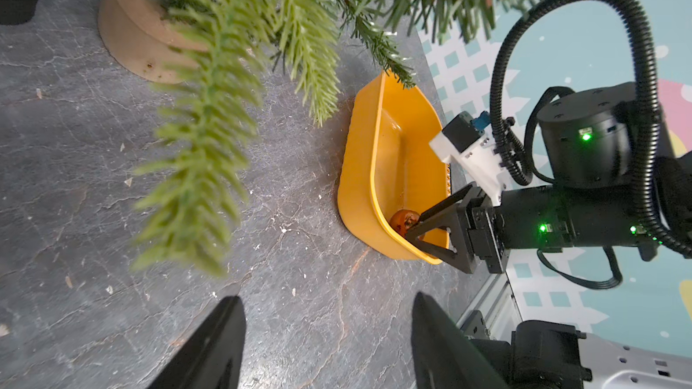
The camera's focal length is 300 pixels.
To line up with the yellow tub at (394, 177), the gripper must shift right.
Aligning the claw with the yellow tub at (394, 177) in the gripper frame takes 11.5 cm to the right and 12.8 cm down.
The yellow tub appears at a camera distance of 46.6 cm.
